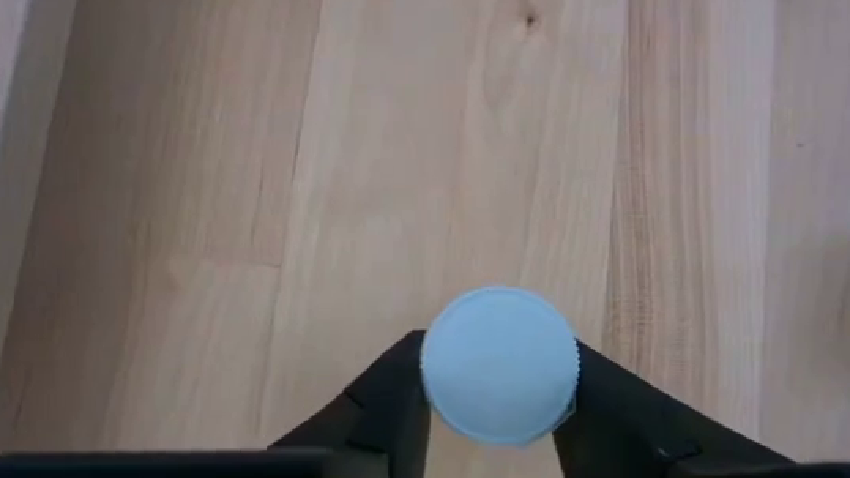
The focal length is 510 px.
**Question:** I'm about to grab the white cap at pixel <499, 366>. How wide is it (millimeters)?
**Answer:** 26 millimeters.

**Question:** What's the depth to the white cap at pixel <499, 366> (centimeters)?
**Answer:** 8.7 centimeters.

